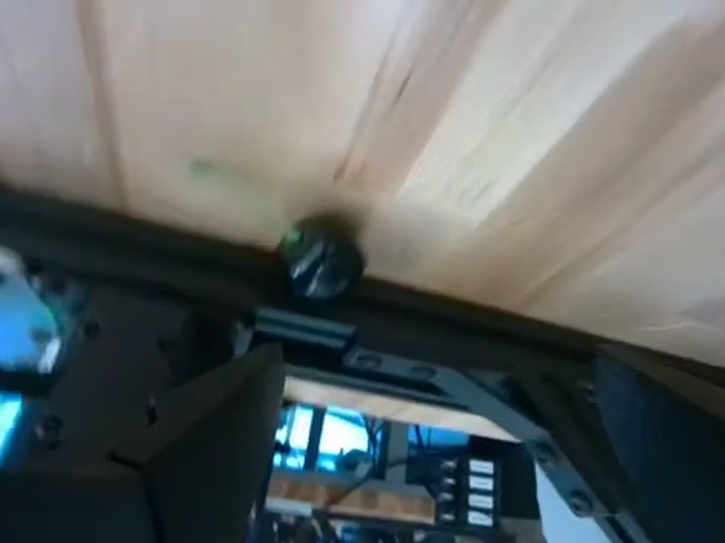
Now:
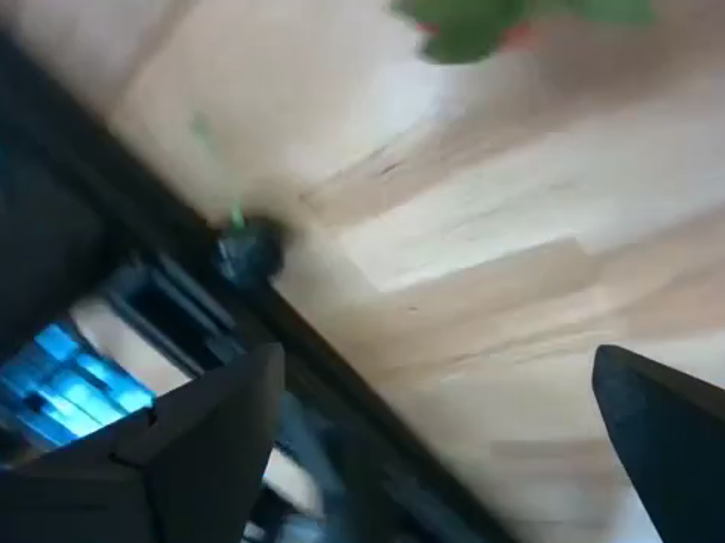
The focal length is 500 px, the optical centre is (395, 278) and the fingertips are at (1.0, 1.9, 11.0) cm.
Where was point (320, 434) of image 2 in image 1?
[496, 385]
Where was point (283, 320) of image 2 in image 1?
[404, 301]
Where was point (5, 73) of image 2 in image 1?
[25, 229]
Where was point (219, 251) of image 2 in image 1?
[292, 275]
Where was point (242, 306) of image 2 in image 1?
[358, 311]
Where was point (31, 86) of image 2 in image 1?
[52, 227]
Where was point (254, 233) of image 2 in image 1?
[319, 239]
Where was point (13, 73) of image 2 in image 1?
[31, 225]
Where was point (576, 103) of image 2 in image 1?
out of view
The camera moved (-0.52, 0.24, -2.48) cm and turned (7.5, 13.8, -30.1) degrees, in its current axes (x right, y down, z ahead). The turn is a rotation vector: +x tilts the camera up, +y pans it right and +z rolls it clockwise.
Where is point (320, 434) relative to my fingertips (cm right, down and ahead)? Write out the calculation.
Same point in image 1: (496, 385)
Lens distortion: small
With the camera's turn undone = (496, 385) rotated by (-7.5, -13.8, 30.1) degrees = (294, 459)
Parallax in x = 294 - 320 = -26 px
Pixels from centre = 294 - 395 = -101 px
Depth = (focal length * move right - pixels from centre * move ahead) / parallax = (500 * (-0.52) - (-101) * (-2.48)) / (-26) = (-260 - 250.48) / (-26) = -510.48 / (-26) = 19.6 cm
Right of the camera = (x - centre x) * depth / focal length = (320 - 395) * 19.6 / 500 = -2.9 cm
Down from the camera = (y - centre y) * depth / focal length = (434 - 278) * 19.6 / 500 = 6.1 cm
Offset = (right, down, depth) - fingertips = (-2.9, 6.1, 19.6) - (1.0, 1.9, 11.0) = (-3.9, 4.2, 8.6) cm
If I closed now, would that point be between the fingertips? no
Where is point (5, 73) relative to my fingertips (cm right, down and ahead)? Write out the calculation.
Same point in image 1: (25, 229)
Lens distortion: small
With the camera's turn undone = (25, 229) rotated by (-7.5, -13.8, 30.1) degrees = (-102, 40)
Parallax in x = -102 - 5 = -107 px
Pixels from centre = -102 - 395 = -497 px
Depth = (focal length * move right - pixels from centre * move ahead) / parallax = (500 * (-0.52) - (-497) * (-2.48)) / (-107) = (-260 - 1232.56) / (-107) = -1492.56 / (-107) = 13.9 cm
Right of the camera ≈ -11.0 cm
Down from the camera ≈ -5.8 cm
Offset = (right, down, depth) - fingertips = (-11.0, -5.8, 13.9) - (1.0, 1.9, 11.0) = (-12.0, -7.7, 2.9) cm
If I closed now, would that point be between the fingertips? no
